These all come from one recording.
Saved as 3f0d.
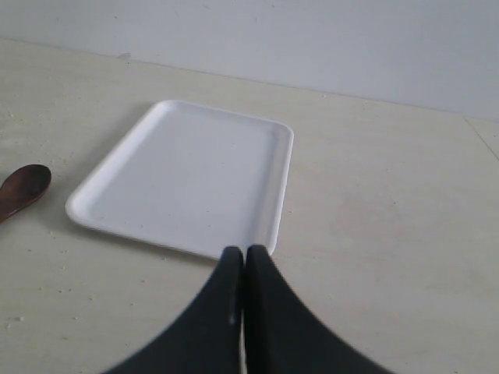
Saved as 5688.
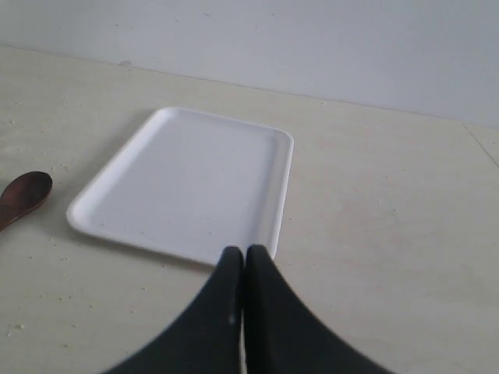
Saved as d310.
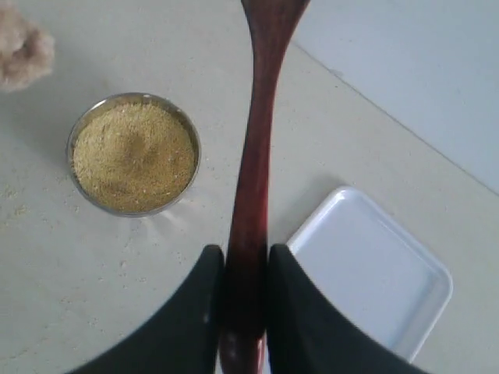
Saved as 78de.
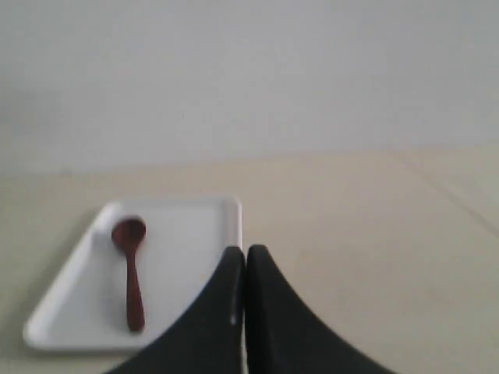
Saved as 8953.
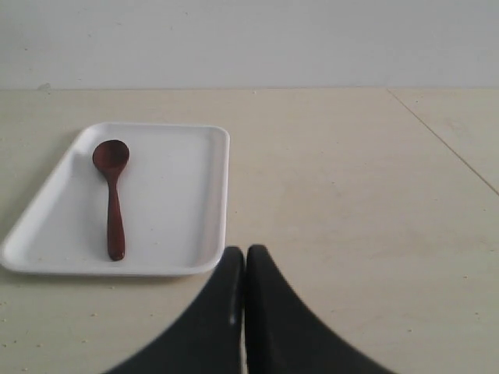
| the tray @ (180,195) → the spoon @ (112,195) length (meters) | 0.071 |
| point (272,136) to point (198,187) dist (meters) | 0.156 |
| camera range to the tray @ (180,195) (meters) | 0.426 |
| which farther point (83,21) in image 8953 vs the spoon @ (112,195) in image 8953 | point (83,21) in image 8953 |
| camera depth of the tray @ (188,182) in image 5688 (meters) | 0.426 |
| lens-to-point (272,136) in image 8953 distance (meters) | 0.545 |
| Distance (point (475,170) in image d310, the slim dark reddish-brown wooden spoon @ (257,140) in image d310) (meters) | 0.545 |
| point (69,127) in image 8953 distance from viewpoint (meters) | 0.530 |
